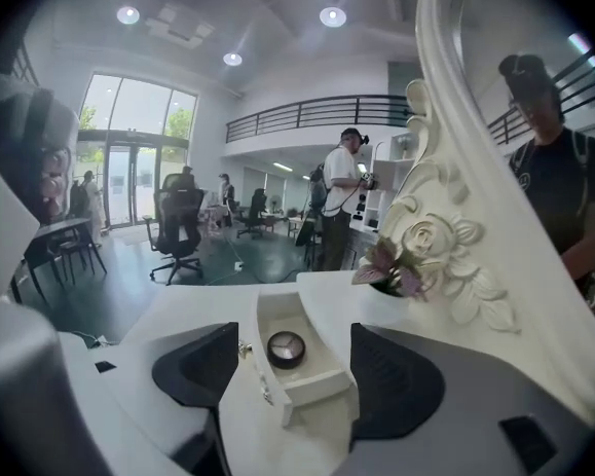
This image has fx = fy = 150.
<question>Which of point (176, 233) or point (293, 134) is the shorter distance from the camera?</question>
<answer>point (176, 233)</answer>
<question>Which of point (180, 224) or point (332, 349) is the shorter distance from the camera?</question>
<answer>point (332, 349)</answer>
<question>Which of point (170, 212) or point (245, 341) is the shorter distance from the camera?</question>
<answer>point (245, 341)</answer>
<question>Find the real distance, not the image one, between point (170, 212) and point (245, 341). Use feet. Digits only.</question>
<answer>5.6</answer>
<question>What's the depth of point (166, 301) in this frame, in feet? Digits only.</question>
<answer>0.8</answer>
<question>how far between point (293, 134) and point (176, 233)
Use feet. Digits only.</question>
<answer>10.0</answer>
